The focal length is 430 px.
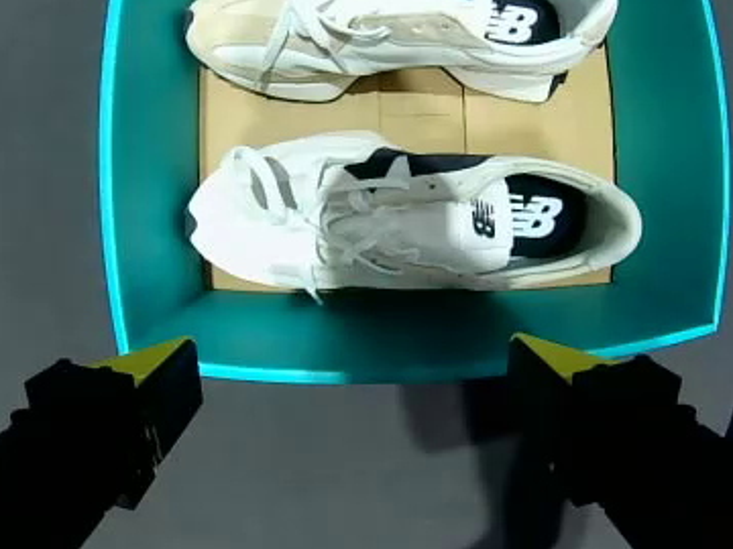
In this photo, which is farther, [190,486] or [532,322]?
[190,486]

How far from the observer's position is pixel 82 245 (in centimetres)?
33.0

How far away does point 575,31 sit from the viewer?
205mm

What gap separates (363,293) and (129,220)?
0.176 metres

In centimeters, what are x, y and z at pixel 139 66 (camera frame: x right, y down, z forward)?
(-12.9, -11.2, 19.8)

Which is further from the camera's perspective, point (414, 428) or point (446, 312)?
point (414, 428)

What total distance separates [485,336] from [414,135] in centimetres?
16.3

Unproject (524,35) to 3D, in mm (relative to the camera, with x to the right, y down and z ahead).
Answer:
(117, -167, 261)

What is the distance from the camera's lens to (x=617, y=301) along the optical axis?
288 mm

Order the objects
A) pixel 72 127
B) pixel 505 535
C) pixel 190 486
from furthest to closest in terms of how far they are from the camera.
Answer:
pixel 505 535 > pixel 190 486 > pixel 72 127

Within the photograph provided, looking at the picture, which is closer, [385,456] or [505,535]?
[385,456]

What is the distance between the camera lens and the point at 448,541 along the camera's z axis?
1.367ft

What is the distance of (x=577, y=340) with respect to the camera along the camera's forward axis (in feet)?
0.750

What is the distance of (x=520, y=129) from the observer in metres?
0.319

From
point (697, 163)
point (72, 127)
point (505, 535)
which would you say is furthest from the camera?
point (505, 535)

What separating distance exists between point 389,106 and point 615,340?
0.760ft

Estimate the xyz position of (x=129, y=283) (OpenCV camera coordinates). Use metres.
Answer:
(-0.125, 0.010, 0.206)

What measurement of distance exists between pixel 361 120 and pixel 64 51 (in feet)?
0.959

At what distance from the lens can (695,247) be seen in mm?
235

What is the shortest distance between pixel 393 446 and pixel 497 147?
279mm

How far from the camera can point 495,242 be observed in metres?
0.232

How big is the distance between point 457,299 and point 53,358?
391 millimetres

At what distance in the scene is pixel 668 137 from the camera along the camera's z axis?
250 millimetres
